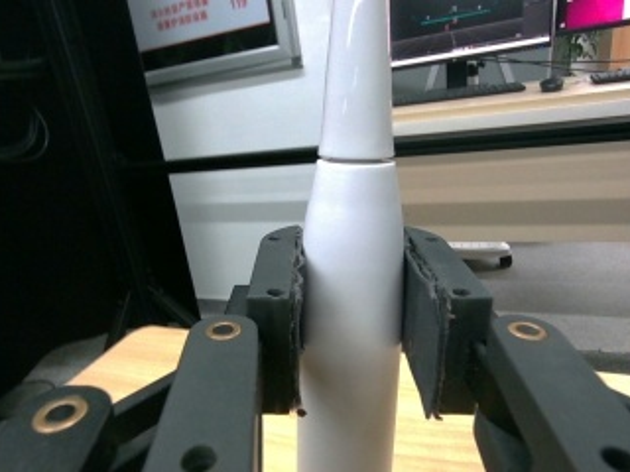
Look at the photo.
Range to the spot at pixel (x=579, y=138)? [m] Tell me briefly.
The spot at pixel (x=579, y=138) sits about 0.818 m away.
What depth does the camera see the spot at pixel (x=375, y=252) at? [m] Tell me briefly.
It's about 0.091 m away.
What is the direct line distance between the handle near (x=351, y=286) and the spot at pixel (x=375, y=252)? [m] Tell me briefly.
roughly 0.009 m
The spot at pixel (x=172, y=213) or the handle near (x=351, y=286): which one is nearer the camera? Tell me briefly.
It's the handle near (x=351, y=286).
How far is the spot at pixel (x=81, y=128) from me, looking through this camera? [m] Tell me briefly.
It's 1.224 m away.
